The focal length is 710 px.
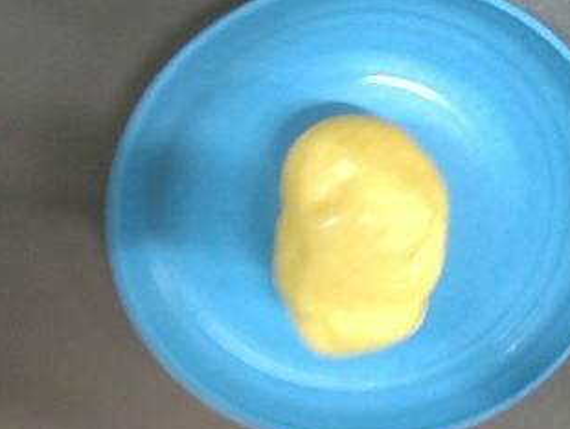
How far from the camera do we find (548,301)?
0.300 metres

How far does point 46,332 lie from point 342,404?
14.1 cm

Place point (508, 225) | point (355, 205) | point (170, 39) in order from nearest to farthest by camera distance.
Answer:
point (355, 205) → point (170, 39) → point (508, 225)

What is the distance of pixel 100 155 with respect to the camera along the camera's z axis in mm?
293

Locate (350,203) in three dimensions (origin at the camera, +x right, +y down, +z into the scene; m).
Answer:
(0.022, -0.004, 0.252)

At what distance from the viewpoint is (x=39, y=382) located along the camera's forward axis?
0.335m

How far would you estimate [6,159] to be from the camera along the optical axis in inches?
11.60

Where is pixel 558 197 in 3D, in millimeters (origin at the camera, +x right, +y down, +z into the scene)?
(108, -6, 289)

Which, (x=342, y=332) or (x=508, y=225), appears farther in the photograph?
(x=508, y=225)

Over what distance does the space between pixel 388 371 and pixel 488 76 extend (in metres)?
0.131

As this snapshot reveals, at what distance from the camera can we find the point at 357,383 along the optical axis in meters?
0.319

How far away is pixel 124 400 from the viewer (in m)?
0.337

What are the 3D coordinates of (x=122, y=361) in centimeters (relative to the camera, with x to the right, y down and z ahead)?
(-7.7, 6.9, 32.9)

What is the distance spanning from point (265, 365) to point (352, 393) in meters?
0.041

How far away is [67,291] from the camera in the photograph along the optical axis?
31.7 cm

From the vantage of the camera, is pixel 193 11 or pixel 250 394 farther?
pixel 250 394

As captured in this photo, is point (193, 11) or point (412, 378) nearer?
point (193, 11)

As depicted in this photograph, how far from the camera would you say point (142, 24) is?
0.274 m

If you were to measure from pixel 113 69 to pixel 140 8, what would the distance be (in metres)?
0.026

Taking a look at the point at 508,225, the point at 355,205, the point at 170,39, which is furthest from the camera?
the point at 508,225

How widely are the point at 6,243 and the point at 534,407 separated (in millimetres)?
252

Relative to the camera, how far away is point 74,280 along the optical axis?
1.032 feet

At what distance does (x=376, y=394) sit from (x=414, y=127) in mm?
120
